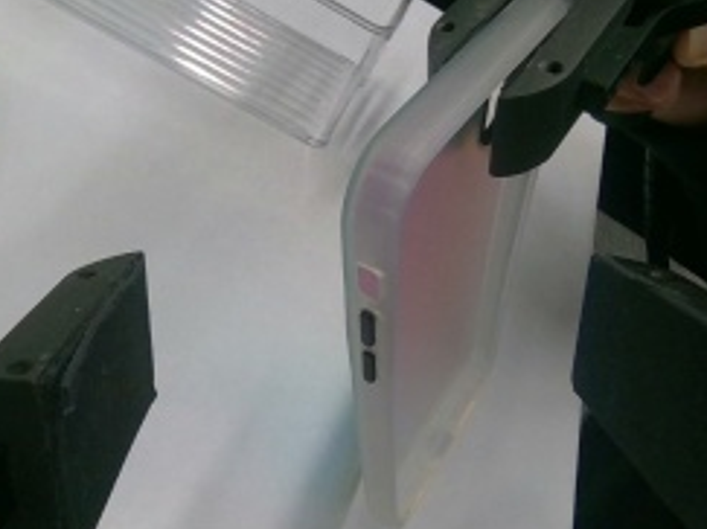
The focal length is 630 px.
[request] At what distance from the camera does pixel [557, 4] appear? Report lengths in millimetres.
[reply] Depth: 137 mm.
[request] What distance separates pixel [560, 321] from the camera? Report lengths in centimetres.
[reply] The camera is 33.5 cm from pixel [560, 321].
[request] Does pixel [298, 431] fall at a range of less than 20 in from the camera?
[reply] Yes.
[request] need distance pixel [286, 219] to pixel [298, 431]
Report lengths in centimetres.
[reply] About 10.4 cm apart.
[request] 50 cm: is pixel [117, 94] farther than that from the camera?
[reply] No.
